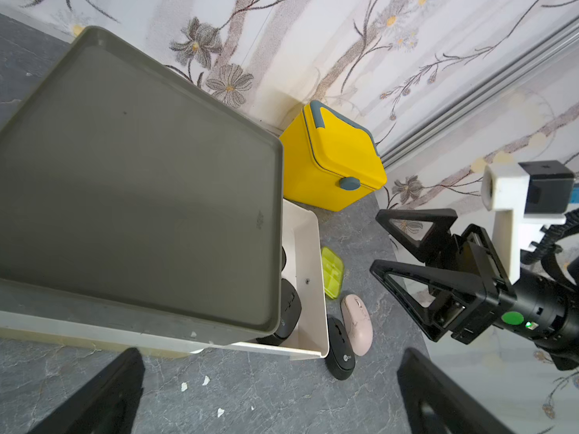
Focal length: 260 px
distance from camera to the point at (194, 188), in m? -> Roughly 0.210 metres.
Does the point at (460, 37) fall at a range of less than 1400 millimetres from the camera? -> Yes.
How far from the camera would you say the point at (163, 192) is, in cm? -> Roughly 19.1 centimetres.
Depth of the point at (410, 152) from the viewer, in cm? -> Roughly 93.5 centimetres.
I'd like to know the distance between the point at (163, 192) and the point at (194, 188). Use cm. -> Roughly 2.6 centimetres.
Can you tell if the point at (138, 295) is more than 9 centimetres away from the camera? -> Yes.
